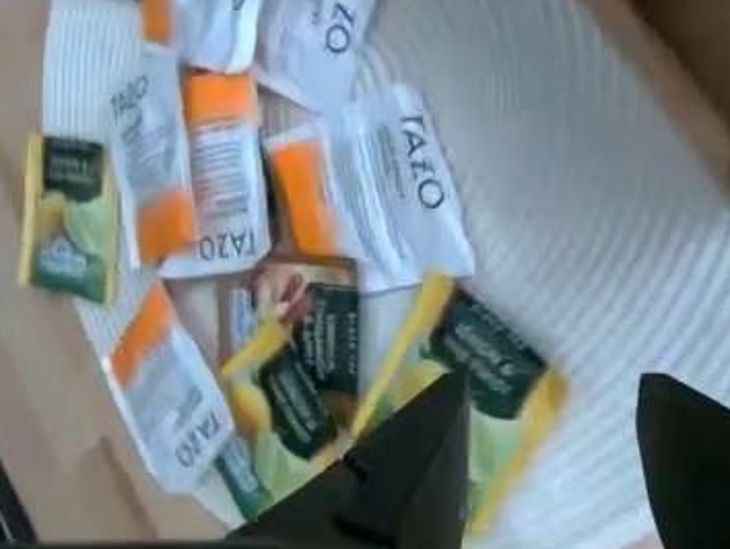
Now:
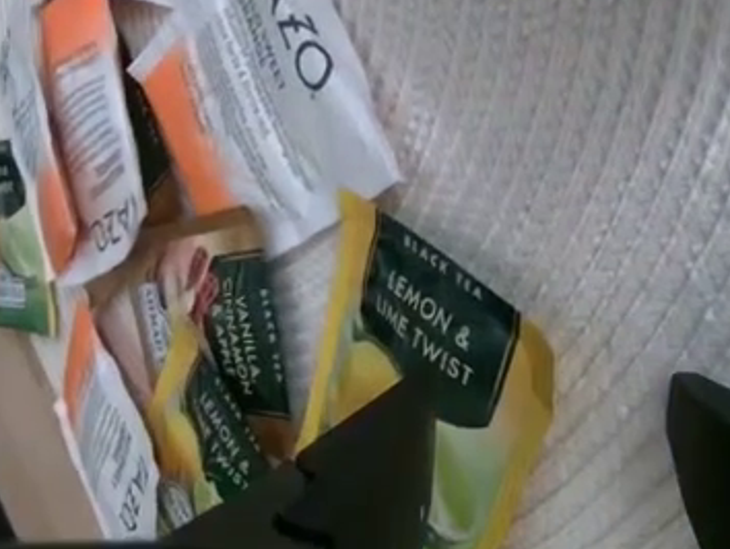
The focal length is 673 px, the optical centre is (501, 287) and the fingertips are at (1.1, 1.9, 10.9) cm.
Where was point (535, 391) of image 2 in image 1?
[548, 403]
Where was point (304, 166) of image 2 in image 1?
[402, 243]
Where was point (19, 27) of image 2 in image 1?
[161, 80]
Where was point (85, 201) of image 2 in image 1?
[200, 221]
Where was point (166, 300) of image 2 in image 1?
[257, 304]
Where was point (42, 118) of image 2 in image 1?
[179, 156]
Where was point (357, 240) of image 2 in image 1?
[434, 298]
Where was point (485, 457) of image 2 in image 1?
[509, 435]
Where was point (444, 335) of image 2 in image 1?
[493, 366]
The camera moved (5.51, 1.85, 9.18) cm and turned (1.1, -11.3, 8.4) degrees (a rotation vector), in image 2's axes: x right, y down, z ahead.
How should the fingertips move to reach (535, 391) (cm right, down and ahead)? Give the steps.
In image 1: (548, 403)
Lens distortion: small
Without the rotation = (548, 403) rotated by (-1.1, 11.3, -8.4) degrees = (703, 402)
Parallax in x = 703 - 535 = 168 px
Pixels from centre = 703 - 501 = 202 px
Depth = (focal length · move right - pixels from centre · move ahead) / parallax = (673 · 5.51 - 202 · 9.18) / 168 = (3708.23 - 1854.36) / 168 = 1853.87 / 168 = 11.0 cm
Right of the camera = (x - centre x) · depth / focal length = (535 - 501) · 11.0 / 673 = 0.6 cm
Down from the camera = (y - centre y) · depth / focal length = (391 - 287) · 11.0 / 673 = 1.7 cm
From the fingertips = (right, down, depth) - fingertips = (0.6, 1.7, 11.0) - (1.1, 1.9, 10.9) = (-0.5, -0.2, 0.1) cm
Would closing now pinch that exact spot? yes
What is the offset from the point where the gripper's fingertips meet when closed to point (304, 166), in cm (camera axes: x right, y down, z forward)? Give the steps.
In image 1: (402, 243)
Lens distortion: small
Without the rotation = (402, 243) rotated by (-1.1, 11.3, -8.4) degrees = (531, 261)
Parallax in x = 531 - 304 = 227 px
Pixels from centre = 531 - 501 = 30 px
Depth = (focal length · move right - pixels from centre · move ahead) / parallax = (673 · 5.51 - 30 · 9.18) / 227 = (3708.23 - 275.4) / 227 = 3432.83 / 227 = 15.1 cm
Right of the camera = (x - centre x) · depth / focal length = (304 - 501) · 15.1 / 673 = -4.4 cm
Down from the camera = (y - centre y) · depth / focal length = (166 - 287) · 15.1 / 673 = -2.7 cm
From the fingertips = (right, down, depth) - fingertips = (-4.4, -2.7, 15.1) - (1.1, 1.9, 10.9) = (-5.5, -4.6, 4.2) cm
Would closing now pinch that exact spot? no
